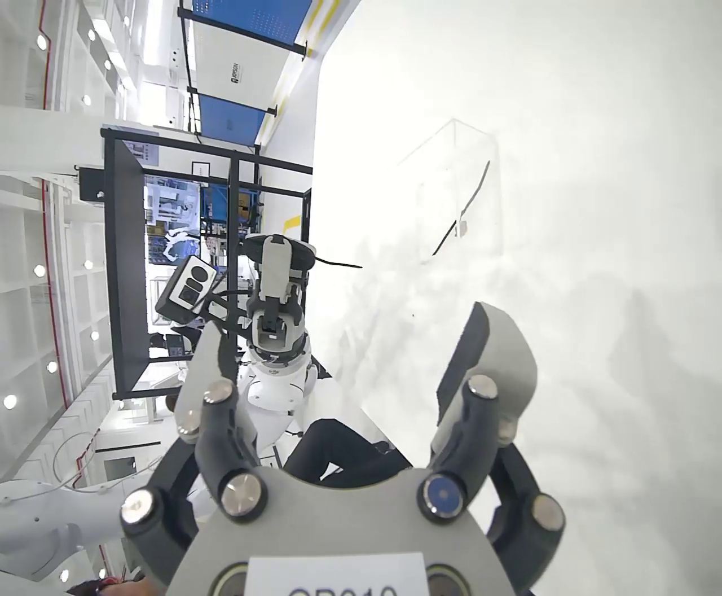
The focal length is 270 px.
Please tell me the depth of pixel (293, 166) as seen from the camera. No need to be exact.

It's roughly 99 centimetres from the lens.

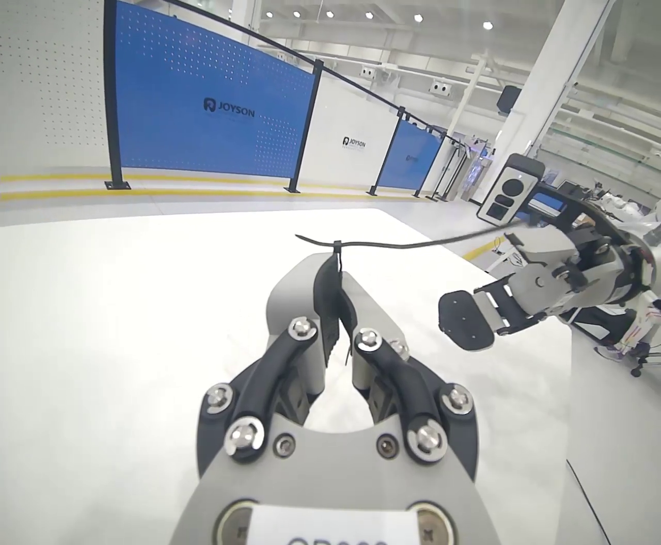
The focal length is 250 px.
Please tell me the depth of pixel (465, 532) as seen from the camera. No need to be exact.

It's roughly 4 centimetres from the lens.

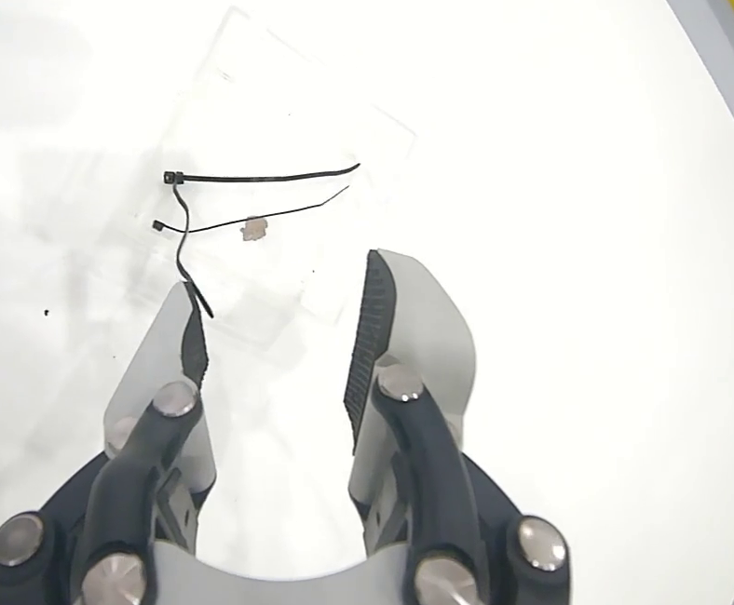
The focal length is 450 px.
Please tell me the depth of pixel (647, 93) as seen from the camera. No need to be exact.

It's roughly 36 centimetres from the lens.

